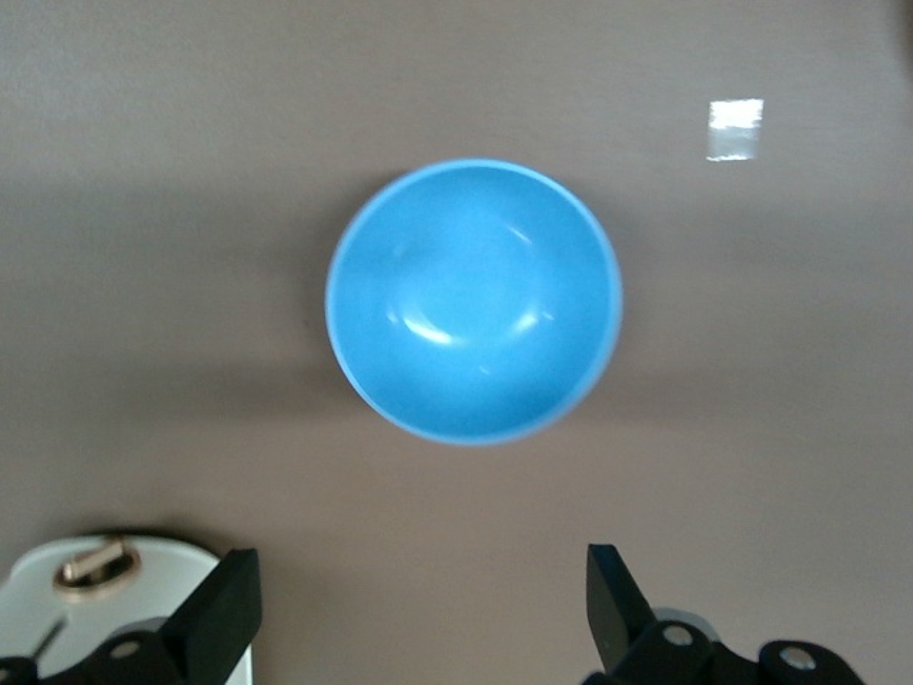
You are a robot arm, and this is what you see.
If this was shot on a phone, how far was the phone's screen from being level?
Approximately 18 deg
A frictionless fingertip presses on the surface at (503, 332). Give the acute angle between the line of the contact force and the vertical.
Approximately 17 deg
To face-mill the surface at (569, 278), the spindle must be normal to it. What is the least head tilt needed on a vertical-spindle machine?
Approximately 57 deg
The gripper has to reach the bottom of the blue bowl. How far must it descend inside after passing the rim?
Approximately 0.045 metres
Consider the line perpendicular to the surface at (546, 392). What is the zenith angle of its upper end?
Approximately 66 deg
